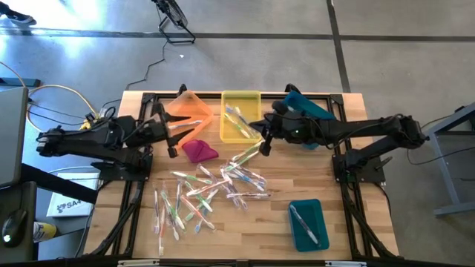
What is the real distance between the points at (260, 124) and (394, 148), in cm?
43.8
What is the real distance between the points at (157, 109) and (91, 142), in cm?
23.3
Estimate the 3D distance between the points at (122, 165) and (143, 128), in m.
0.255
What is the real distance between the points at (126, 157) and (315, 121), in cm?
69.8
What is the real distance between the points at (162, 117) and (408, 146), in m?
0.748
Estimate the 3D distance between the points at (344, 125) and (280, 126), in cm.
18.3
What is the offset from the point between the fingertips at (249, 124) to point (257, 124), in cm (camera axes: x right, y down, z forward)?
2.5, 0.3, -1.4
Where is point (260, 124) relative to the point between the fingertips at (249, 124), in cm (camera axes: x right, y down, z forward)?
3.7, 0.3, -2.1
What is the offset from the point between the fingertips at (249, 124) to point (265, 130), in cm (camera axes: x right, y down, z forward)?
4.9, 2.4, -5.0
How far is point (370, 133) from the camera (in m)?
0.673
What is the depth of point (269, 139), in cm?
77.6
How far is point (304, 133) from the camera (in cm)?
68.4
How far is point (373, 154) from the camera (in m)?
0.820
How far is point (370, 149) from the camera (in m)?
0.831
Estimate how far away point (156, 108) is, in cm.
73.6
